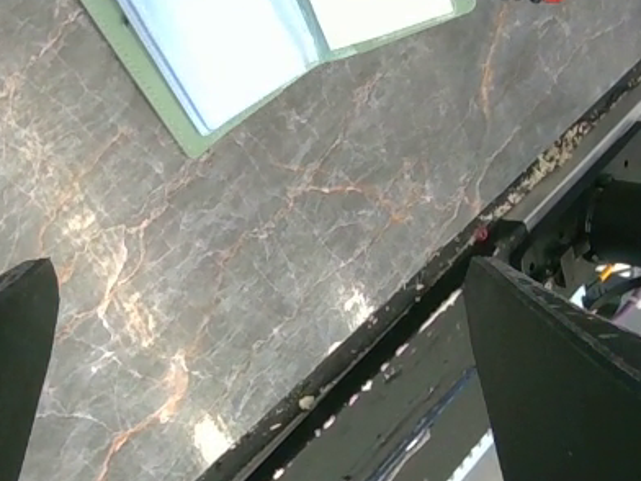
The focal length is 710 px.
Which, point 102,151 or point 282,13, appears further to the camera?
point 282,13

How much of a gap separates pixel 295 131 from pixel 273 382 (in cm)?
13.5

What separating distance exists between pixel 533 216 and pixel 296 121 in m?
0.231

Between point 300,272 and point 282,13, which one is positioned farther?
point 300,272

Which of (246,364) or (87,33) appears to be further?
(246,364)

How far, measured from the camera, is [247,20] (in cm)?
32.9

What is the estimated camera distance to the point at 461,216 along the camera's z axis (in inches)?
18.47

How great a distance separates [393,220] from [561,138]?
18.3 centimetres

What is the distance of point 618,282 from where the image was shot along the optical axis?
1.923 ft

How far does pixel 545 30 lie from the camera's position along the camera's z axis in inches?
19.49

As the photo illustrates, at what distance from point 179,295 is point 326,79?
0.451 ft

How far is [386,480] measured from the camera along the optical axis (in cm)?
45.6

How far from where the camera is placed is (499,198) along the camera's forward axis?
1.619 feet

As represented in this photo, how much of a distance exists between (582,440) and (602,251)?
477 millimetres

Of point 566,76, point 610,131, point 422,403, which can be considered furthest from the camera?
point 610,131

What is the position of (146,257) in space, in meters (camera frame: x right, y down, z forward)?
(-0.081, 0.008, 0.323)

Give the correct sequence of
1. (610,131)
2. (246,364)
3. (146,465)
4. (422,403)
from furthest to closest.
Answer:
(610,131) > (422,403) > (246,364) > (146,465)

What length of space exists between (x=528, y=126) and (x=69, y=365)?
13.70 inches

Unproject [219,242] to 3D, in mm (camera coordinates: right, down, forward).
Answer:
(-50, 1, 348)

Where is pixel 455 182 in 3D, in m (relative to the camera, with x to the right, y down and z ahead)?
(0.085, -0.038, 0.458)

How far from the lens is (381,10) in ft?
1.199

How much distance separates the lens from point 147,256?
0.323m

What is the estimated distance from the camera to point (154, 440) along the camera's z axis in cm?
34.4
